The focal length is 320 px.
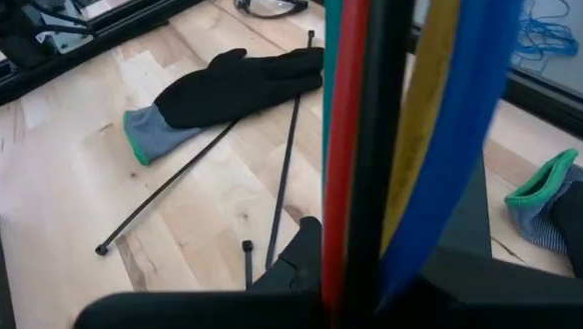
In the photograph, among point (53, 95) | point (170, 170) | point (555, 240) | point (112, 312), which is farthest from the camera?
point (53, 95)

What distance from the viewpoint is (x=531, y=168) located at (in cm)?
25.0

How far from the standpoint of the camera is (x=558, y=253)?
0.211 metres

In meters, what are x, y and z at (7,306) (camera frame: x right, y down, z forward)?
(-0.222, 0.111, 0.249)

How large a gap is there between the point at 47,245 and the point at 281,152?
8.77 inches

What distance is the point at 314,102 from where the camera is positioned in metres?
0.331

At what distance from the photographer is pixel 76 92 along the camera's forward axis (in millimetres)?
408

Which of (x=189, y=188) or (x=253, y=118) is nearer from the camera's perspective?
(x=189, y=188)

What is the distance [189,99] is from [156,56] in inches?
5.13

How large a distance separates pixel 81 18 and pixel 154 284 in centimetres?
42.3

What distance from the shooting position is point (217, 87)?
34.5cm

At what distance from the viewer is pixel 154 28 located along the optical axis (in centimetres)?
47.1

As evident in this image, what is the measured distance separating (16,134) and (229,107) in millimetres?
265

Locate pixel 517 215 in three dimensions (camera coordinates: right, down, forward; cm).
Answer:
(15.6, 3.5, 21.8)

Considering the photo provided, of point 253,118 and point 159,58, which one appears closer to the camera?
point 253,118

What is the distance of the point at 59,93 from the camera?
41.3cm

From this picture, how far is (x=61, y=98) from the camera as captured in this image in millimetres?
407

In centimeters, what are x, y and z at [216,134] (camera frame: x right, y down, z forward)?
(-7.6, -3.0, 32.8)

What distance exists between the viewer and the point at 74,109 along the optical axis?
38.9 centimetres

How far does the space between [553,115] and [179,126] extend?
34.6cm

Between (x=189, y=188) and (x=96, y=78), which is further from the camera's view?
(x=96, y=78)

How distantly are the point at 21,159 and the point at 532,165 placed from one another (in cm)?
49.7

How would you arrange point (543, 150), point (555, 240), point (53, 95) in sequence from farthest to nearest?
point (53, 95) → point (543, 150) → point (555, 240)
